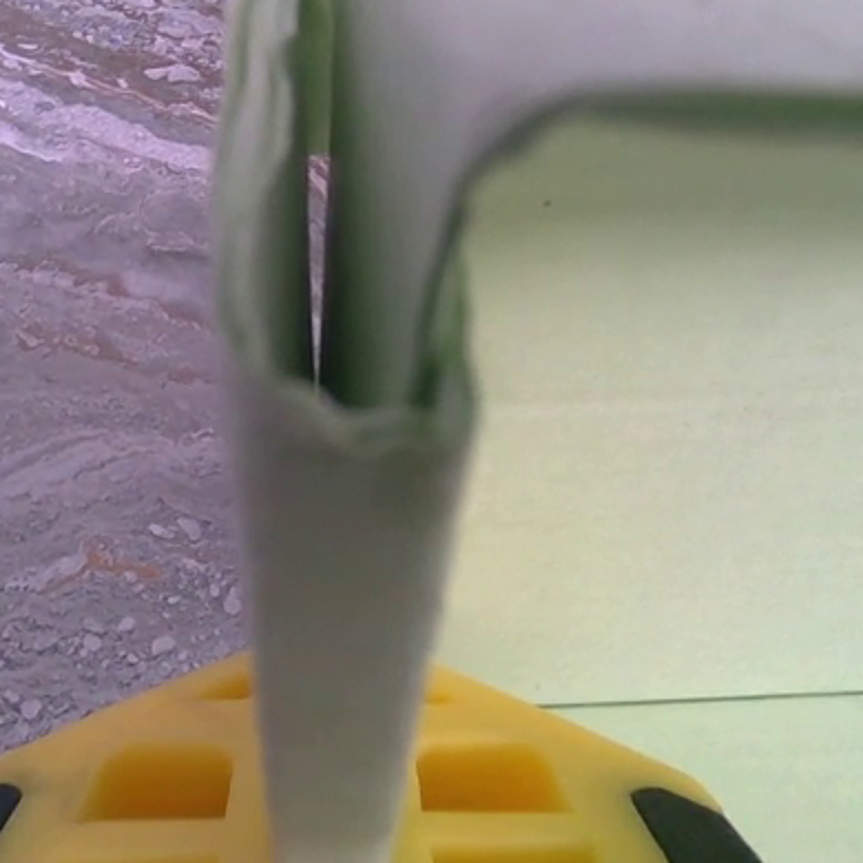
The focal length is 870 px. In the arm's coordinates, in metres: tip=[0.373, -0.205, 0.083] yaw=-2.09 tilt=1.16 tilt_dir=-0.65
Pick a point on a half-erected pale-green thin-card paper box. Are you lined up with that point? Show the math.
Half-erected pale-green thin-card paper box: at (642, 394)
Where the gripper would land, going straight down: (210, 833)
Error right in the image ≈ 0.015 m
Error up in the image ≈ 0.012 m
Image right, in the arm's axes = (cos(yaw), sin(yaw)) = (cos(-2.09), sin(-2.09)) = (-0.496, -0.868)
Image up, in the arm's axes = (-sin(yaw), cos(yaw)) = (0.868, -0.496)
Move = error right · image right + error up · image up = 0.015 · (-0.496, -0.868) + 0.012 · (0.868, -0.496) = (0.003, -0.019) m
Goal = tip + move = (0.373, -0.205) + (0.003, -0.019) = (0.376, -0.224) m
Distance to move = √(0.003² + (-0.019)²) = 0.019 m
Lined up (within 0.02 m)? 0.019 < 0.02, so yes
